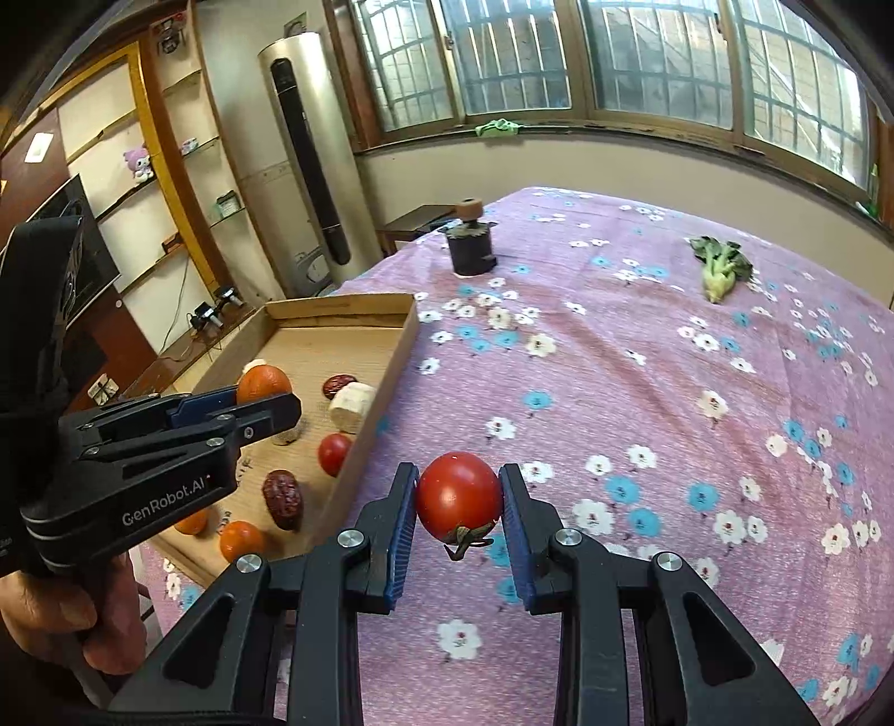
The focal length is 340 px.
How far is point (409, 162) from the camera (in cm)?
157.7
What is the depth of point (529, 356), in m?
0.295
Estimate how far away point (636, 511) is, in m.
0.179
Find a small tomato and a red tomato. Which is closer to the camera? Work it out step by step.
Small tomato: at (333, 454), depth: about 22.1 cm
Red tomato: at (458, 496), depth: about 10.0 cm
Comparison: 10.0 < 22.1
Closer to the camera: red tomato
